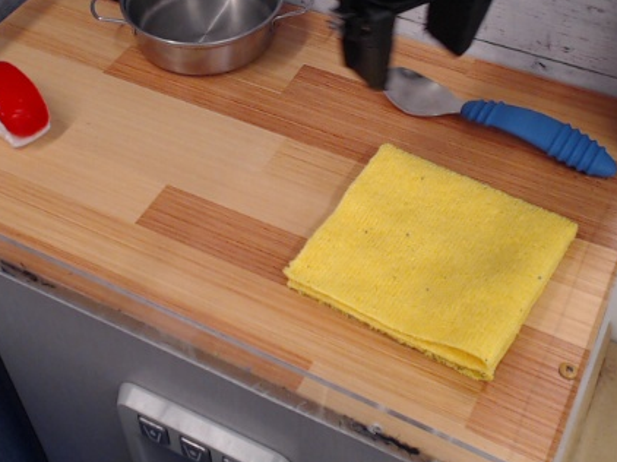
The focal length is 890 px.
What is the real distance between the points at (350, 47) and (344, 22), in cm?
3.9
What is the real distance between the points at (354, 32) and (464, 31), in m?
0.069
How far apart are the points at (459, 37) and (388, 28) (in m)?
0.066
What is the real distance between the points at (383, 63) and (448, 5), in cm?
5.8
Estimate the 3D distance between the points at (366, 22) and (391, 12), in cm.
1.2
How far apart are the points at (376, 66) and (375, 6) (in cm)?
3.2
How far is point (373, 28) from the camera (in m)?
0.395
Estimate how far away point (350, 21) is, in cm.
39.5
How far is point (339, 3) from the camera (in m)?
0.394
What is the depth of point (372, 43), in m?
0.401
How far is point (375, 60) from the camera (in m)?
0.410
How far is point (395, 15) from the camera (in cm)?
39.6
